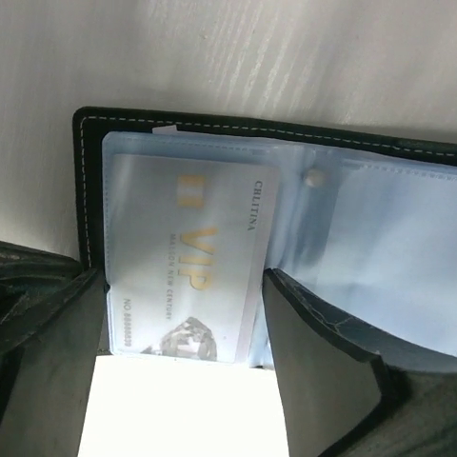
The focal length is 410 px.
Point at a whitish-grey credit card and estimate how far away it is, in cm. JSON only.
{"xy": [189, 208], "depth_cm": 14.0}
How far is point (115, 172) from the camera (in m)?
0.137
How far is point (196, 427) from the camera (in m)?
0.202
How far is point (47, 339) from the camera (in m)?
0.090
